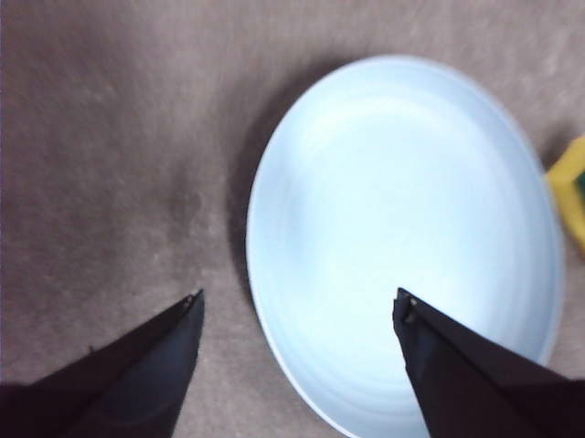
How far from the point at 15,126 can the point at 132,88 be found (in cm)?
5.1

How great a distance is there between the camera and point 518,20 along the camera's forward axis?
1.068 feet

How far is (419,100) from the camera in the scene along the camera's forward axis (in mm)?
248

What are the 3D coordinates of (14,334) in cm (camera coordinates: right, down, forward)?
(-11.2, 4.5, 16.3)

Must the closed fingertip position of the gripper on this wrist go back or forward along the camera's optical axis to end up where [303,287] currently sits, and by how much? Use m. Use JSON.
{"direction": "forward", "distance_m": 0.080}

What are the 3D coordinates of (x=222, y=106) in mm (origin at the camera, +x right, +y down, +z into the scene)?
(-39, -58, 213)

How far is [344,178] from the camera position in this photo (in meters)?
0.231

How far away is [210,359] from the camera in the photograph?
19.3 centimetres

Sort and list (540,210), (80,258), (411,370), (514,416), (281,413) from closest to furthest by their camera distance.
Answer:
(514,416) → (411,370) → (80,258) → (281,413) → (540,210)

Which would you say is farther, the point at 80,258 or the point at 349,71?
the point at 349,71

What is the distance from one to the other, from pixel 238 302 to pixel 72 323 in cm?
7.0

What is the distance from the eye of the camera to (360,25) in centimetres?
25.9

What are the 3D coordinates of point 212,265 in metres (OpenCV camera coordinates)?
(-0.042, 0.022, 0.199)

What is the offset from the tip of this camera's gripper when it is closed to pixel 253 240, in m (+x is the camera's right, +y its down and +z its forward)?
(-0.021, -0.017, 0.061)

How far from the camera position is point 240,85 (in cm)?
21.9

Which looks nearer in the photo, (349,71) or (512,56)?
(349,71)

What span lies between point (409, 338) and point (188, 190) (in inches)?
5.01

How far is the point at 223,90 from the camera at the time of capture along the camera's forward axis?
0.703 feet

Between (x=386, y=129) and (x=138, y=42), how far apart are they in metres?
0.139

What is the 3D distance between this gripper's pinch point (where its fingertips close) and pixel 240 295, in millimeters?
76

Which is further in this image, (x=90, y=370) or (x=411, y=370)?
(x=411, y=370)

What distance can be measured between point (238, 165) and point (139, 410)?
0.461 feet

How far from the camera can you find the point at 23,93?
177mm

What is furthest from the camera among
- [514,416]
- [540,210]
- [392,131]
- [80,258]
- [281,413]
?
[540,210]

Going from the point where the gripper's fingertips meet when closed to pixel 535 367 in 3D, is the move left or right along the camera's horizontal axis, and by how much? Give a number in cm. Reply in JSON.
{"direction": "right", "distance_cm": 4.8}

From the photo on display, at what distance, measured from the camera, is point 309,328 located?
0.212 meters

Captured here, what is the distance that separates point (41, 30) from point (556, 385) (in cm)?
22.3
